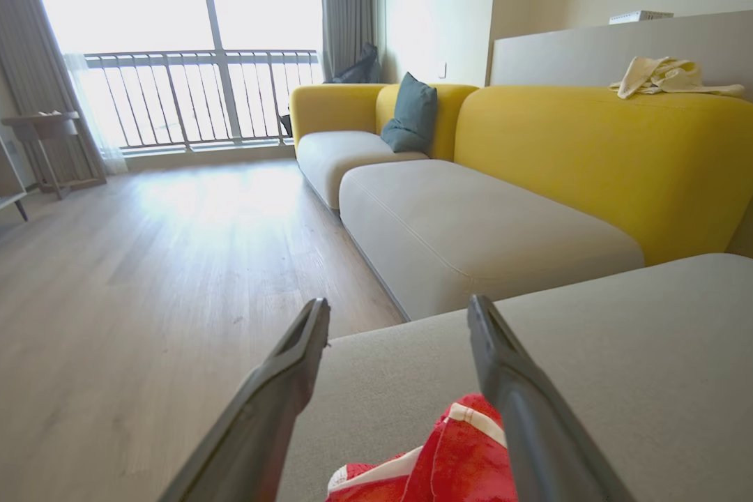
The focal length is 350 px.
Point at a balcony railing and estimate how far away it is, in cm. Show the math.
Position in the image: (192, 100)
Opposite edges: (202, 51), (205, 146)
Span in the image = sqrt((205 - 202)^2 + (146 - 51)^2) = 95 px
True span ≈ 82.2 cm
Distance = focal length * true span / span in the image = 350 * 82.2 / 95 = 302.8 cm
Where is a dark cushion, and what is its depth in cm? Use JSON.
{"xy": [406, 133], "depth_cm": 178.2}
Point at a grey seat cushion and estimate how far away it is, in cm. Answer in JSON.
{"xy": [685, 347], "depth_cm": 46.1}
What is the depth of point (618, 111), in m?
0.905
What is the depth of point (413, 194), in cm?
110.7
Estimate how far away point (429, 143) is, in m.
1.759
